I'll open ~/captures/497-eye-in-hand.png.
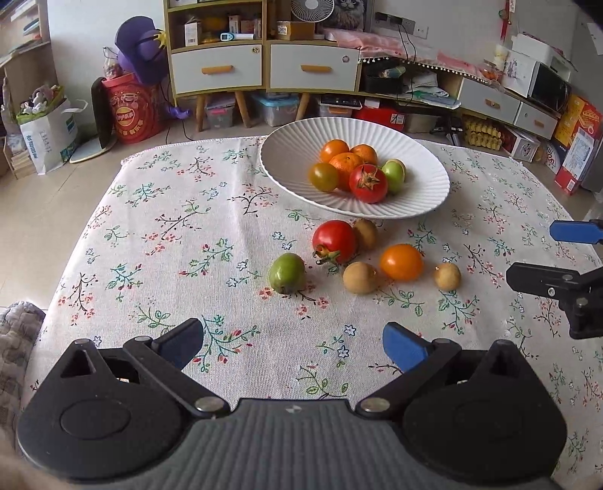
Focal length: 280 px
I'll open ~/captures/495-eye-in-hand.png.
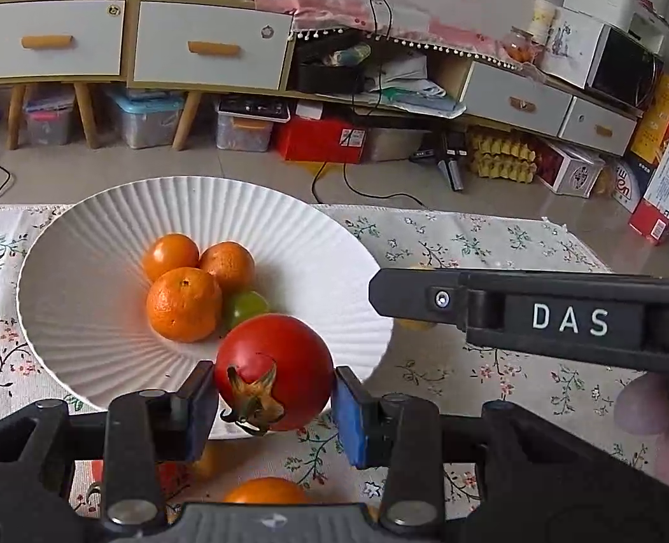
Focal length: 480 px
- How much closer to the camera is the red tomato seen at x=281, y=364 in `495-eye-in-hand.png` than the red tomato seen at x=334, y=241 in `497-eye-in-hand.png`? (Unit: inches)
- 3.6 inches
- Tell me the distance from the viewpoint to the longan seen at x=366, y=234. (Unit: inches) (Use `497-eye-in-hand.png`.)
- 9.4 inches
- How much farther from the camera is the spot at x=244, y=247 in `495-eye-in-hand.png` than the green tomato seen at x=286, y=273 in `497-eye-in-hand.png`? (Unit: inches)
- 3.1 inches
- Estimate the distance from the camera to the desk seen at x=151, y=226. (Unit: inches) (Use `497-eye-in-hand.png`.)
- 10.4 inches
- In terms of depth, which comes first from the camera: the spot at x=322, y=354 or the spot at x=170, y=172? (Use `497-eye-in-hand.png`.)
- The spot at x=322, y=354
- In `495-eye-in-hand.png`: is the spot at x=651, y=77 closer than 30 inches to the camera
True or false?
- False
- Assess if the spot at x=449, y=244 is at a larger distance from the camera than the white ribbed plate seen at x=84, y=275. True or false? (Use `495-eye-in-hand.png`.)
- True
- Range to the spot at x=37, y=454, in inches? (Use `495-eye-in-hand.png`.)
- 2.6 inches
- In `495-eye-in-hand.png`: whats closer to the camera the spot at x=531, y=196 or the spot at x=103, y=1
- The spot at x=103, y=1
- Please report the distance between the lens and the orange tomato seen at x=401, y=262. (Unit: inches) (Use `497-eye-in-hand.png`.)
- 8.5 inches
